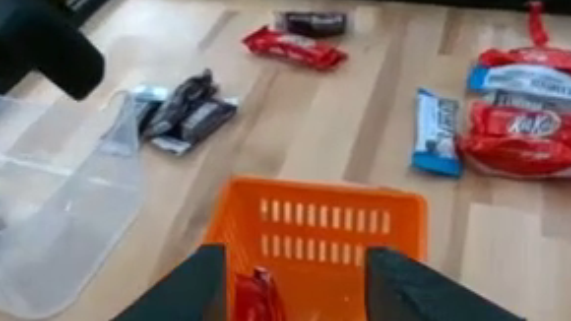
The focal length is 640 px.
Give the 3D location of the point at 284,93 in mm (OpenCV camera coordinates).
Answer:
(-2, -56, 540)

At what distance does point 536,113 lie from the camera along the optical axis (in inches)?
18.47

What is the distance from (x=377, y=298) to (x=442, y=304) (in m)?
0.02

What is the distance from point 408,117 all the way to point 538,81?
0.350 ft

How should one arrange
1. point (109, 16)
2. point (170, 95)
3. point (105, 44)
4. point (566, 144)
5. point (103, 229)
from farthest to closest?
point (109, 16) > point (105, 44) > point (170, 95) > point (566, 144) > point (103, 229)

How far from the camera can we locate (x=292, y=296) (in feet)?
1.22

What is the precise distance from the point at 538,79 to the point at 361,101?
13.9cm

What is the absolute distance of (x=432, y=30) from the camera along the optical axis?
612mm

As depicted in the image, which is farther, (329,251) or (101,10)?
(101,10)

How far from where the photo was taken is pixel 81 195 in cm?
36.4

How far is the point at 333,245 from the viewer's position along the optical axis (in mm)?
379

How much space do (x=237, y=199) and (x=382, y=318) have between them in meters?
0.28

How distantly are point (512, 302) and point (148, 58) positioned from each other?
0.39m

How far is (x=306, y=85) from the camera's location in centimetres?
55.0

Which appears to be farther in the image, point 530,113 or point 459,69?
point 459,69

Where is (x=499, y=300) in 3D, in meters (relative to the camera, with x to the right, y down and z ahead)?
(0.120, 0.079, 0.369)

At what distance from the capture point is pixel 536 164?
1.438ft

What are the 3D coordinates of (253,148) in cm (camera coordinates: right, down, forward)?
(-2.5, -0.9, 48.5)

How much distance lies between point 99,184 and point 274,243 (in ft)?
0.37

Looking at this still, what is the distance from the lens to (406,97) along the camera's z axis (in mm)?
530

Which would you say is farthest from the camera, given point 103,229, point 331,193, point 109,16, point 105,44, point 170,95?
point 109,16

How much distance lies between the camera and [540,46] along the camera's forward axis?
57.3 centimetres

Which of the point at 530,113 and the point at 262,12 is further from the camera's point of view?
the point at 262,12
